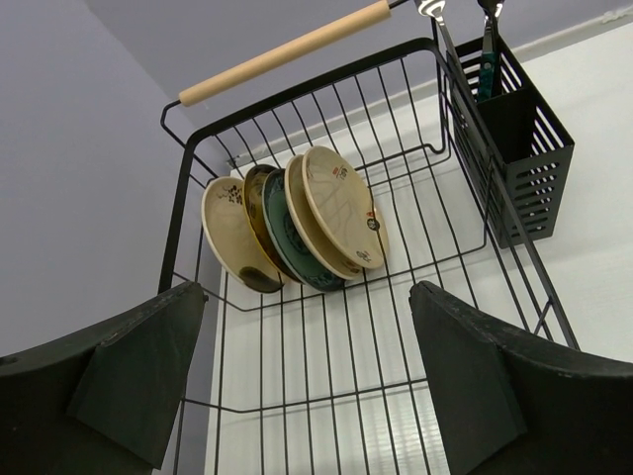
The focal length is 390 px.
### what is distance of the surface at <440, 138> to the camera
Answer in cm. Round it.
Roughly 52 centimetres

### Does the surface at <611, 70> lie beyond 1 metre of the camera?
No

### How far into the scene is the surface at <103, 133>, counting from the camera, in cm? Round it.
Roughly 45 centimetres

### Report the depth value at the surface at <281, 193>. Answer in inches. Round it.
Roughly 17 inches

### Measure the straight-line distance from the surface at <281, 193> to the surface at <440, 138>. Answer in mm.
Roughly 243 millimetres

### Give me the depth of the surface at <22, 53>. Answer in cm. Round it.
Roughly 38 centimetres

